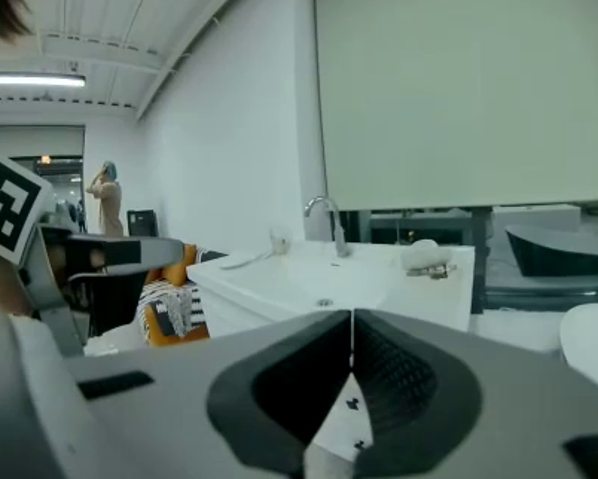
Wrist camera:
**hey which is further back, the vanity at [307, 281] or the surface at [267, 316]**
the vanity at [307, 281]

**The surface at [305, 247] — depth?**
109.9 cm

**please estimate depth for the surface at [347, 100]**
97.9 cm

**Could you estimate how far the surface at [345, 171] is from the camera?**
108.8 cm

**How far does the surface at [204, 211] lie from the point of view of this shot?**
190.8 cm

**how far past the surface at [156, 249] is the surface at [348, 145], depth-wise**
83.3 cm

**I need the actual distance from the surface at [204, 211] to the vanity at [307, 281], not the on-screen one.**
138.9 cm

